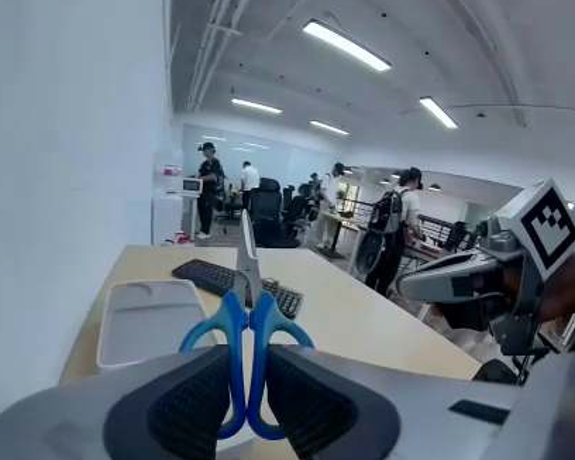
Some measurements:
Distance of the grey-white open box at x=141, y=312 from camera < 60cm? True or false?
True.
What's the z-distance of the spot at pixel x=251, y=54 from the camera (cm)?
Approximately 348cm.
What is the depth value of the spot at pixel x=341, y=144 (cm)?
Approximately 604cm.
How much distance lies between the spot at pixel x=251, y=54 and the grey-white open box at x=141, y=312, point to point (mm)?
Approximately 4787mm.
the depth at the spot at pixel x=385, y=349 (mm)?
Approximately 513mm.
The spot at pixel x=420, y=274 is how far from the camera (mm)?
Approximately 209mm.
